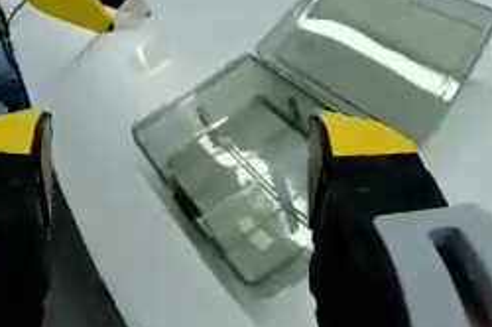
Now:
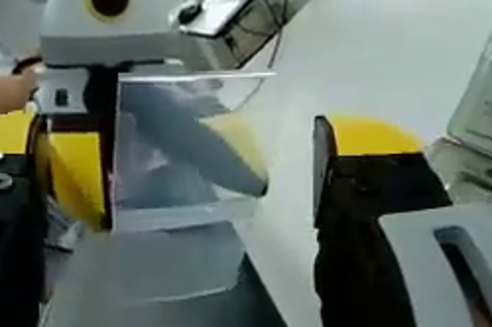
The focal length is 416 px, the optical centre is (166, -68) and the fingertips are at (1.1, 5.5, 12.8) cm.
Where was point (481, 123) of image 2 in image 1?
[291, 54]
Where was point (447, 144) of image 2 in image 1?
[253, 62]
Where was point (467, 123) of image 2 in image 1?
[277, 50]
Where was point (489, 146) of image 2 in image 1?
[295, 77]
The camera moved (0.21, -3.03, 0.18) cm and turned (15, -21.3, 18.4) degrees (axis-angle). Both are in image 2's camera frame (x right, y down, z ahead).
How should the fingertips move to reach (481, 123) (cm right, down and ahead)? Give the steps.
Same point in image 1: (291, 54)
Lens distortion: too large to triangulate
Depth ~ 22.4 cm
Right of the camera ~ 24.0 cm
Down from the camera ~ 14.6 cm
From the fingertips = (right, down, depth) - fingertips = (24.0, 14.6, 22.4) - (1.1, 5.5, 12.8) = (22.9, 9.1, 9.6) cm
If I closed now, would that point be between the fingertips? no
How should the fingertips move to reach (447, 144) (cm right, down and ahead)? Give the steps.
Same point in image 1: (253, 62)
Lens distortion: too large to triangulate
Depth ~ 23.2 cm
Right of the camera ~ 21.4 cm
Down from the camera ~ 16.2 cm
From the fingertips = (right, down, depth) - fingertips = (21.4, 16.2, 23.2) - (1.1, 5.5, 12.8) = (20.3, 10.7, 10.4) cm
If I closed now, would that point be between the fingertips? no
